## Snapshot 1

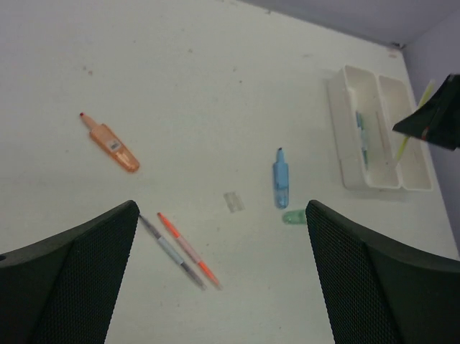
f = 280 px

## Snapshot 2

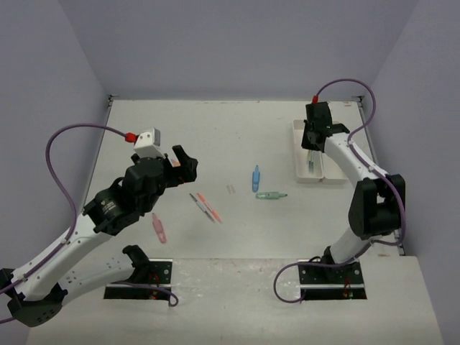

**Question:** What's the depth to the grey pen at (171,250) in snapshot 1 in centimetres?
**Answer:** 39.5

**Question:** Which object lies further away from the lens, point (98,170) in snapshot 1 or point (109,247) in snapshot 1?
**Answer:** point (98,170) in snapshot 1

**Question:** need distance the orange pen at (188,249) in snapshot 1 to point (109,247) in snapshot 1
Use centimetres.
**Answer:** 30.3

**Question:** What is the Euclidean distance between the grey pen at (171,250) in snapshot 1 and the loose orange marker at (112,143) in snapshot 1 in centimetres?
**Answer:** 17.5

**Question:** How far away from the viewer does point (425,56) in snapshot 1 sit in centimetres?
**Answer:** 78.8

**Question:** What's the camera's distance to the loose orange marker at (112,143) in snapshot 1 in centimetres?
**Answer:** 39.9

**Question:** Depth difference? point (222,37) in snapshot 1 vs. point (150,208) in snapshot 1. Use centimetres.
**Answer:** 14.6

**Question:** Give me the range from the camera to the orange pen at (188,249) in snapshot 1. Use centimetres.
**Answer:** 40.7

